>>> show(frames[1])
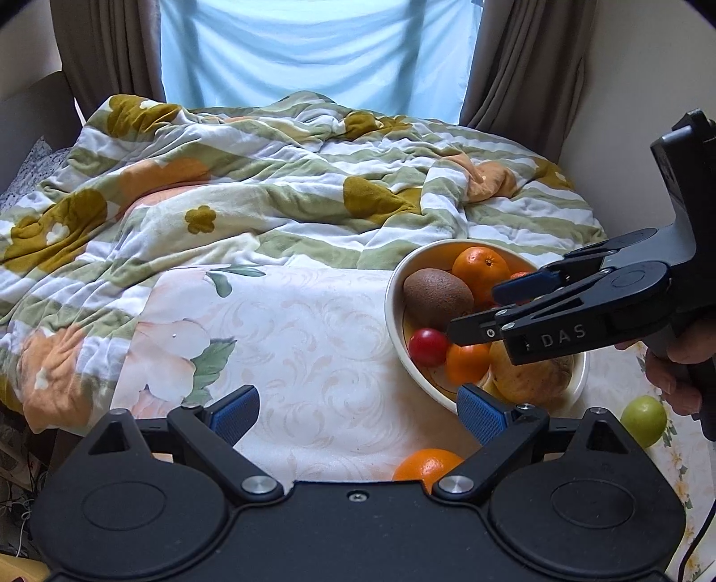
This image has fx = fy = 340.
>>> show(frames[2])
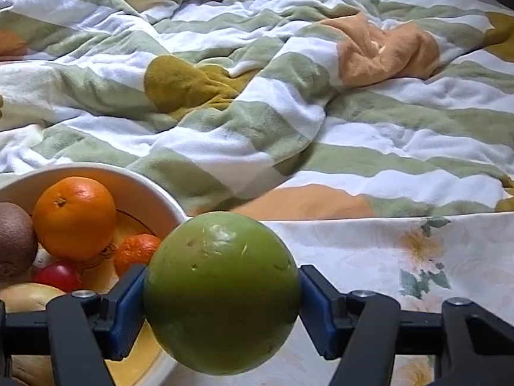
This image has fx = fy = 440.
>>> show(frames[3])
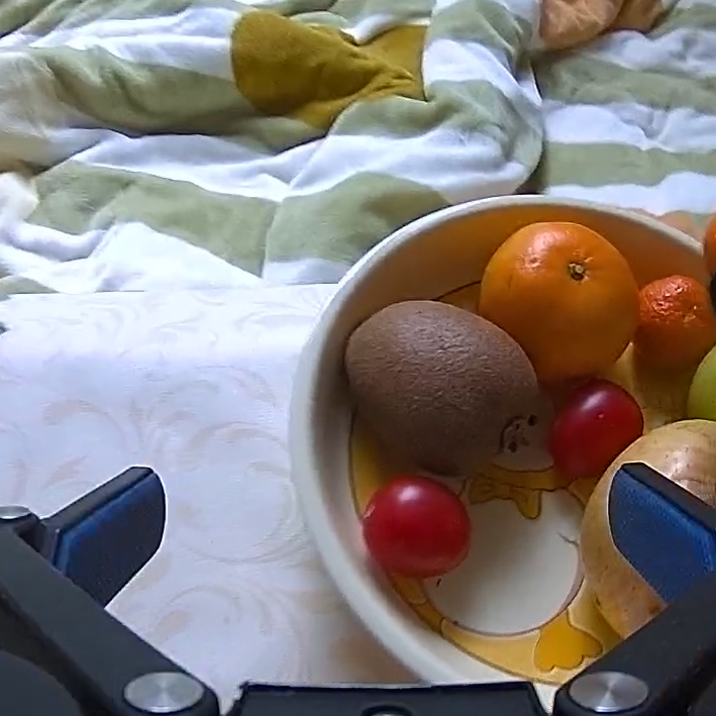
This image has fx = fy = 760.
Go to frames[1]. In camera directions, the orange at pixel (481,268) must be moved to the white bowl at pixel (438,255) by 3 cm to the left, 2 cm up and 4 cm forward.
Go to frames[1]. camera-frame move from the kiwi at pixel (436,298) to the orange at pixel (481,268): 5 cm to the right, 3 cm up and 2 cm forward
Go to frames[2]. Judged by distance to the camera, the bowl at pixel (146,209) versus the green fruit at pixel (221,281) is farther.
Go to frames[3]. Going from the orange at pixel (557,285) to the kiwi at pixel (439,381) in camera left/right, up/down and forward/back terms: 4 cm to the left, 3 cm down and 2 cm back.
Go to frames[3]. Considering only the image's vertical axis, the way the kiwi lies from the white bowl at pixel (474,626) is up.
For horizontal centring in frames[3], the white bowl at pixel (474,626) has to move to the left.
